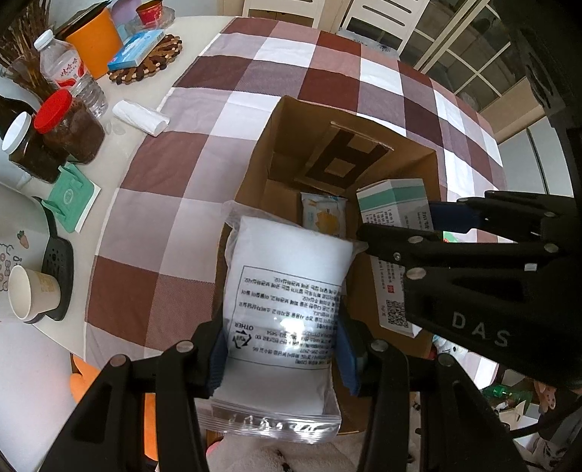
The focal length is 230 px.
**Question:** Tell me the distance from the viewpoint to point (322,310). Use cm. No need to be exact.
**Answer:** Looks like 9 cm.

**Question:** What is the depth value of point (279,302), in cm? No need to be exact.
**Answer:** 9 cm, roughly.

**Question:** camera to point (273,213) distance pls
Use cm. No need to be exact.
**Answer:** I'd say 30 cm.

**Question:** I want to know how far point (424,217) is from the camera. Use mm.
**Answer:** Estimated at 126 mm.

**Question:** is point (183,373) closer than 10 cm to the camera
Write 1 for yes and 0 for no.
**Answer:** 1

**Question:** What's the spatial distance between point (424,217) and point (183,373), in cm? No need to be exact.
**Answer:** approx 14 cm

